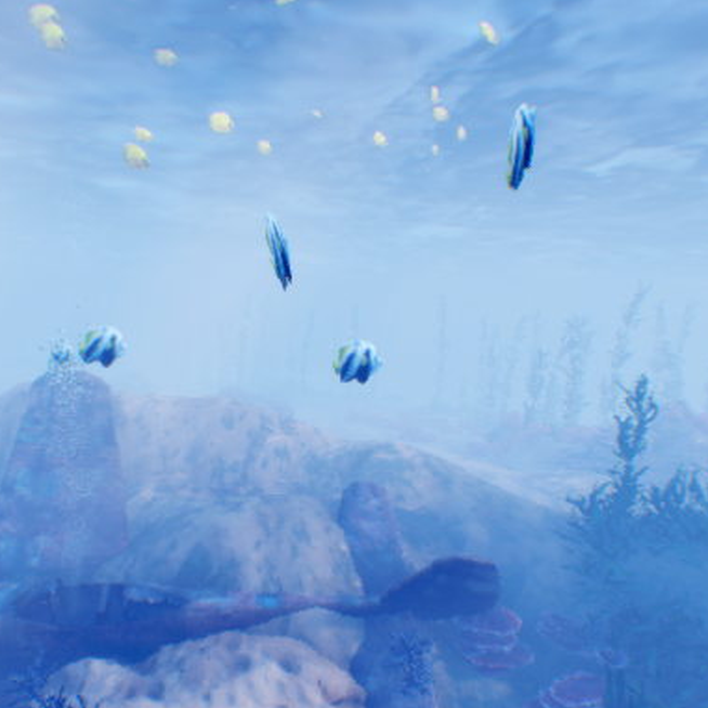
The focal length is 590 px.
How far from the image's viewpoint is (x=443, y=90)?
779 inches

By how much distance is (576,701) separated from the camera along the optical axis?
8.57 m

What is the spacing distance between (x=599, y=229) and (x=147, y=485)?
34.7 metres

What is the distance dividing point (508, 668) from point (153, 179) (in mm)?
29673

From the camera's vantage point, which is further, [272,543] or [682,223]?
[682,223]

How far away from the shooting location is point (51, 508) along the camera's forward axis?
427 inches

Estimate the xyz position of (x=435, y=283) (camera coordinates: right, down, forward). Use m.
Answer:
(9.86, -8.25, 79.78)

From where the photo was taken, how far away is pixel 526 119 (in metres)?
4.10

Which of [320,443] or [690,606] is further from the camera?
[320,443]

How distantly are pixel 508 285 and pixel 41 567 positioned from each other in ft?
237

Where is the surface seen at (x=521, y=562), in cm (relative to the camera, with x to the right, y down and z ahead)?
(325, 417, 1171)

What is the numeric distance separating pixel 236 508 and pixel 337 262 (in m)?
54.9

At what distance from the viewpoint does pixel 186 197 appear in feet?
119

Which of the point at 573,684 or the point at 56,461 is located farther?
the point at 56,461

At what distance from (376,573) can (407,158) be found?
2068 cm

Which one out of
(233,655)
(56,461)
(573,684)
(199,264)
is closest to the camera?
(233,655)

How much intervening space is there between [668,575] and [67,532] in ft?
36.5

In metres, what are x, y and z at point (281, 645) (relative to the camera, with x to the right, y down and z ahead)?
(-1.10, 4.43, 8.37)

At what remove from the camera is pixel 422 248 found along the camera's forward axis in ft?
167

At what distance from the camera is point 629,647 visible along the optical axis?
10142 mm

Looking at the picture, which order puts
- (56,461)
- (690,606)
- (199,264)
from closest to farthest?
(690,606) → (56,461) → (199,264)

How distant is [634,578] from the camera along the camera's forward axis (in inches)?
434

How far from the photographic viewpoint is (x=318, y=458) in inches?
578
